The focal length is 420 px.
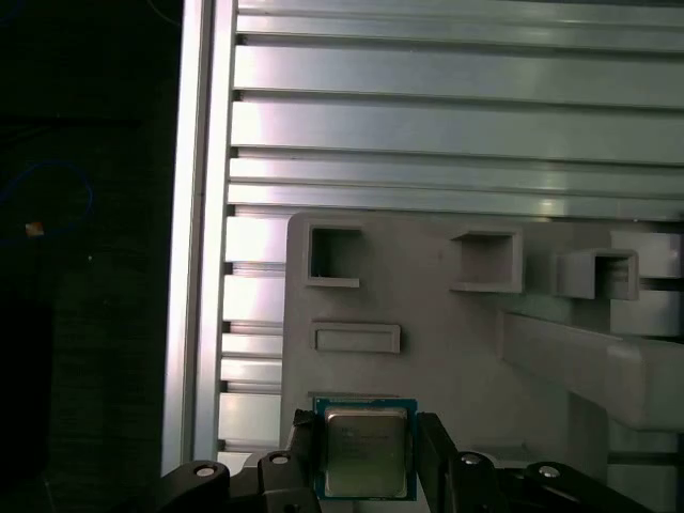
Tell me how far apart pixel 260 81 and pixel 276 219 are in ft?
0.318

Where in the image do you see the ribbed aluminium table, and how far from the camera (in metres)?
(426, 118), 0.291 metres

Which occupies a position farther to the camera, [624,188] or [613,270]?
[624,188]

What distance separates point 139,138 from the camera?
1140mm

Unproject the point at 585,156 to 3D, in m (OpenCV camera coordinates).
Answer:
(0.169, -0.073, 0.291)

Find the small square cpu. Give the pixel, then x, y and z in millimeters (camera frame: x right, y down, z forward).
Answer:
(366, 450), at (8, 65, 144)

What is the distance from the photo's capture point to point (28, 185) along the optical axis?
1135 millimetres

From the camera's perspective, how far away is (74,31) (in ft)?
3.749

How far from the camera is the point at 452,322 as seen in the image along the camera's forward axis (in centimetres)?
28.0

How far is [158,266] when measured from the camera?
3.711ft

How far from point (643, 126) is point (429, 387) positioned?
23.5 cm

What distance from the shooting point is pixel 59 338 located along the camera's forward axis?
1123mm

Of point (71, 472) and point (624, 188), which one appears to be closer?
point (624, 188)

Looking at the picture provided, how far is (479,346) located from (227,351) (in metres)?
0.169

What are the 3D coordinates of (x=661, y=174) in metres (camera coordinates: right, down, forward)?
(0.222, -0.060, 0.291)

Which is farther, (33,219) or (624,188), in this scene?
(33,219)

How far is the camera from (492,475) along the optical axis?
0.093 meters

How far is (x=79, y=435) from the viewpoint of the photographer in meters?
1.113

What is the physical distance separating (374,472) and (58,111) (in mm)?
1357
